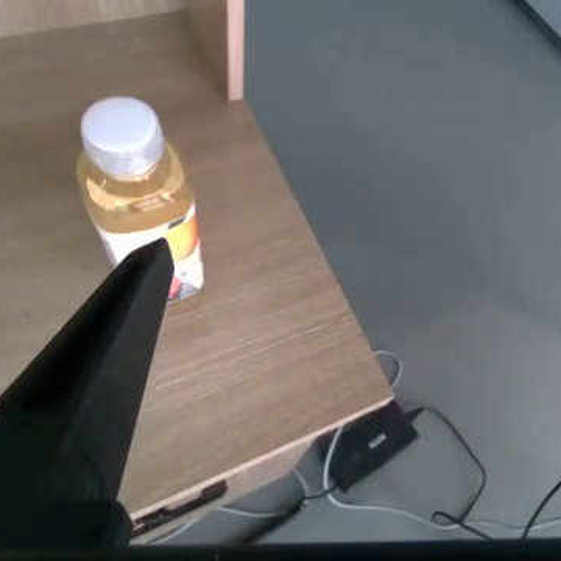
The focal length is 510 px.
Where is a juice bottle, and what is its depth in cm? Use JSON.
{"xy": [137, 197], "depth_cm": 29.2}
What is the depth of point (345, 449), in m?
1.099
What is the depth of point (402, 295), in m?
1.376
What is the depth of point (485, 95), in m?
1.838
